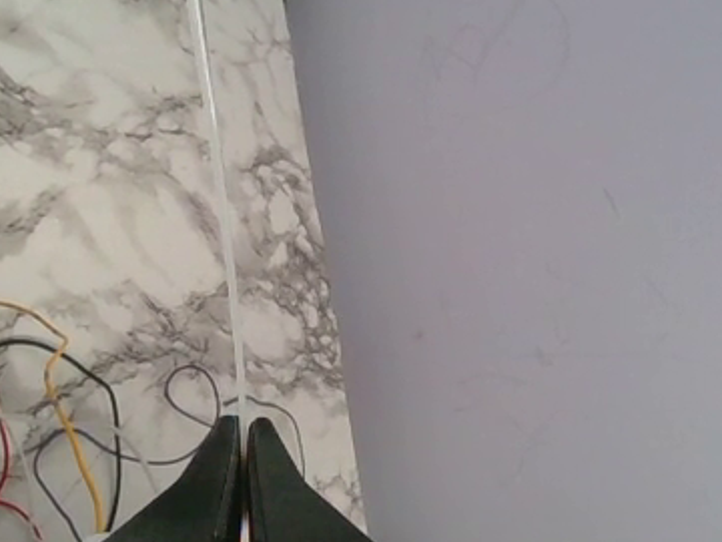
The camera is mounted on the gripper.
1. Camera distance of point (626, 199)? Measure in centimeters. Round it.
76 centimeters
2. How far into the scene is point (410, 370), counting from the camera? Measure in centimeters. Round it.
83 centimeters
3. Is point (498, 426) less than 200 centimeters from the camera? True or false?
True
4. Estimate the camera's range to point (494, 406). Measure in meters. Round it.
0.80 meters
